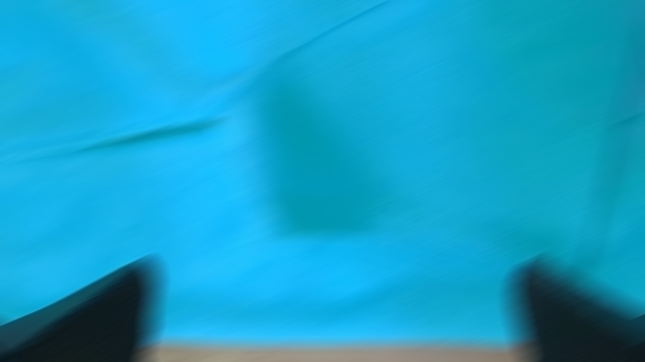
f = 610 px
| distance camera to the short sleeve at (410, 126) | 250 mm |
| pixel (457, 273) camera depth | 261 mm |
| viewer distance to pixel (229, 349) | 328 mm |
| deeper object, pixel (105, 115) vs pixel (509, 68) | pixel (105, 115) |
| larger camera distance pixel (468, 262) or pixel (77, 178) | pixel (77, 178) |
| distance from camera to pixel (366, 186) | 263 mm |
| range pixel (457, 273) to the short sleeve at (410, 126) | 67 mm |
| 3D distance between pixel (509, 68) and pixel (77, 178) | 247 mm |
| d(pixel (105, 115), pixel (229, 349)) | 141 mm |
